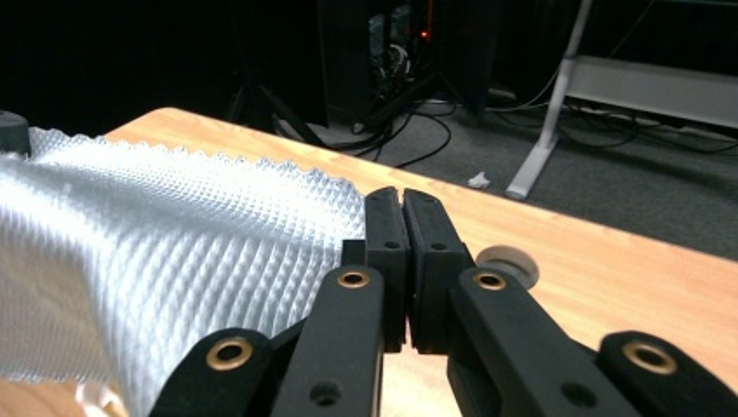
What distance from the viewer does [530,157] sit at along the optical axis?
4.718 feet

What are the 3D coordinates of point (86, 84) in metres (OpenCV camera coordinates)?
(-0.795, -0.355, 1.058)

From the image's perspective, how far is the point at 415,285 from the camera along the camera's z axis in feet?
0.27

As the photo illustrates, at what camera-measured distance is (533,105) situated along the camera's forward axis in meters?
1.75

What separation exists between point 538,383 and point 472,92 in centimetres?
156.7

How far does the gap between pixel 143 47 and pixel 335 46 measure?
0.63m

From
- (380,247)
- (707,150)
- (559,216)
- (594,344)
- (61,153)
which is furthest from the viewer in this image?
(707,150)

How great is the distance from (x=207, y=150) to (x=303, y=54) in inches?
41.16

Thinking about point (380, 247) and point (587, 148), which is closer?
point (380, 247)

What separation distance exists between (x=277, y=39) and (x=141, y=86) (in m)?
0.49

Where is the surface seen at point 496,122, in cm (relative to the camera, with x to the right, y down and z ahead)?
(59.1, -39.8, 171.9)

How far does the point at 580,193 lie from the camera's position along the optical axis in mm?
1315

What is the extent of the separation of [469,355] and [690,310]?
11.49 inches

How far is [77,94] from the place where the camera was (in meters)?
1.05

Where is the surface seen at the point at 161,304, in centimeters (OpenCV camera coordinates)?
(-5.7, 2.6, 10.4)

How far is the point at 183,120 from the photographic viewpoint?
53.8 centimetres

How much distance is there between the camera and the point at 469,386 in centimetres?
6.7

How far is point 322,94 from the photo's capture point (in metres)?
1.48

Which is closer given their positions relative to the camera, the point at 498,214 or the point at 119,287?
the point at 119,287

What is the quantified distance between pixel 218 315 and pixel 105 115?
1.30 metres

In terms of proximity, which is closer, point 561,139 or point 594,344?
point 594,344

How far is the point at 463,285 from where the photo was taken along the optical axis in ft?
0.23

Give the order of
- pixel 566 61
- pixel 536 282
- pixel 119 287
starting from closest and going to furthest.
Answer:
pixel 119 287 → pixel 536 282 → pixel 566 61
